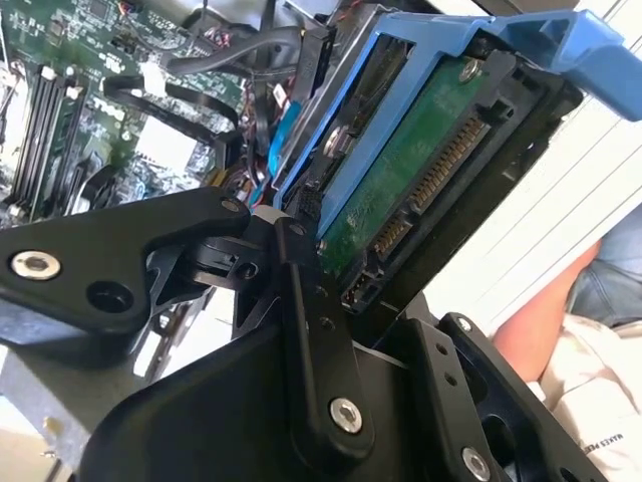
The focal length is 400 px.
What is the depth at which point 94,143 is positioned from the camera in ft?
1.164

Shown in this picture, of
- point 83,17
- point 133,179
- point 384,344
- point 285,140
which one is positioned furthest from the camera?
point 133,179

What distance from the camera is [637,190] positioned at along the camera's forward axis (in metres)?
0.411

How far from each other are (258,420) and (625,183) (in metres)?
0.481

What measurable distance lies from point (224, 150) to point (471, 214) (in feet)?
0.359

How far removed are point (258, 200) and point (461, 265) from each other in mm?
273

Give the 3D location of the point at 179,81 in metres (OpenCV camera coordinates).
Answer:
(-0.118, -0.132, 0.328)

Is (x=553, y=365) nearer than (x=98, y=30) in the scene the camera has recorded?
No

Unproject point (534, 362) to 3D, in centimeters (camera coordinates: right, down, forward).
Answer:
(36.1, 20.5, 66.4)

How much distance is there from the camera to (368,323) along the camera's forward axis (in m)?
0.111

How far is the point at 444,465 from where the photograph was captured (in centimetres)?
6.6

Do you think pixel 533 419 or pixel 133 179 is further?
pixel 133 179

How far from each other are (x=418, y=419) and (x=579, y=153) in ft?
1.336

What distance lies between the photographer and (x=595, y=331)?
0.653m

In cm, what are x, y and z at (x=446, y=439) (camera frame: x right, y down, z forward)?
(2.2, 3.5, 7.0)

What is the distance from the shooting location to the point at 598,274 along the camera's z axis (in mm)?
700

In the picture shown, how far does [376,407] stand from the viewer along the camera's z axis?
7.8 centimetres

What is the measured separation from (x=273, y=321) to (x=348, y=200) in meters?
0.055

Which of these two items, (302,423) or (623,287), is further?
(623,287)

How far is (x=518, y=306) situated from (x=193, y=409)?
1.682 feet

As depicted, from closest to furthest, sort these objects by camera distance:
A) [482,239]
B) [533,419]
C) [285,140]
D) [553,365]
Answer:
1. [533,419]
2. [285,140]
3. [482,239]
4. [553,365]

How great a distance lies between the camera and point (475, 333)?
4.50 inches

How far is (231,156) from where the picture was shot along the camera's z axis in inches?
6.73
